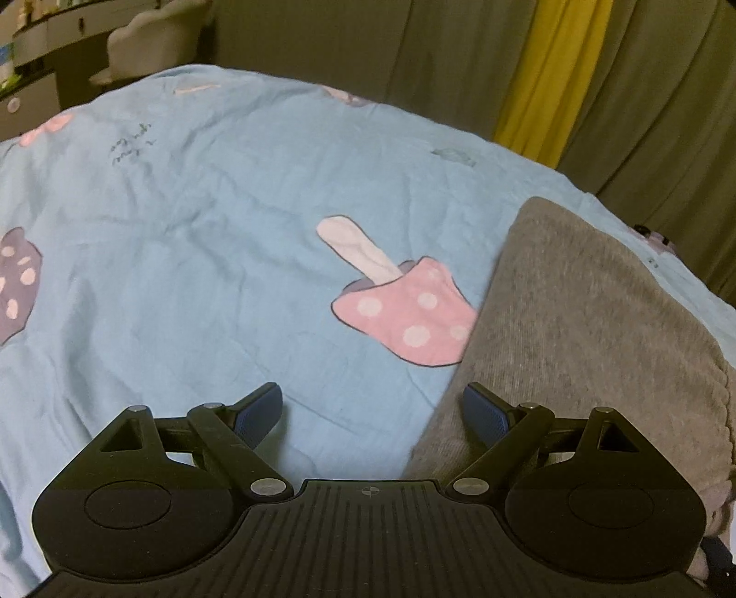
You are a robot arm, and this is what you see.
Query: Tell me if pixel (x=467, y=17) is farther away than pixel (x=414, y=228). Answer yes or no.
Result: yes
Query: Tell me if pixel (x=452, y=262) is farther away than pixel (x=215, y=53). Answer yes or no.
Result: no
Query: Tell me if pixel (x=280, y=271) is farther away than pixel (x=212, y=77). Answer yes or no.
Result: no
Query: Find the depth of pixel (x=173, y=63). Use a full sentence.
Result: In camera coordinates, pixel (x=173, y=63) has a depth of 845 millimetres.
